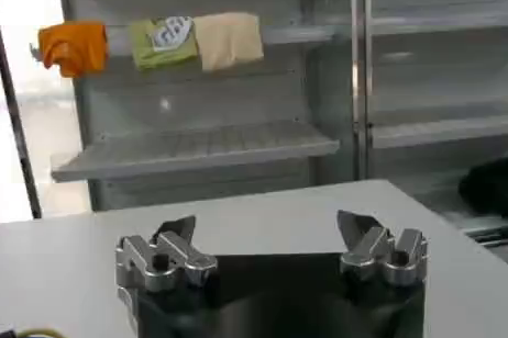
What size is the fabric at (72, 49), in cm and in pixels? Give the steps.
Physical span ≈ 19.0 cm
Endpoints: (40, 49), (107, 49)
Span in pixels = 107 - 40 = 67 px
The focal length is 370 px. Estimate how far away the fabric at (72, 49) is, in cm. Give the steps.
Distance from the camera = focal length × physical span / span in pixels = 370 × 19.0 / 67 = 104.9 cm
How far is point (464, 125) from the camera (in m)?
1.301
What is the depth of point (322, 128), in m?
1.408
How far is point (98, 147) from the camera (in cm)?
134.6
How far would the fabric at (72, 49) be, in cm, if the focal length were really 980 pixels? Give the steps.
Distance from the camera = focal length × physical span / span in pixels = 980 × 19.0 / 67 = 277.9 cm
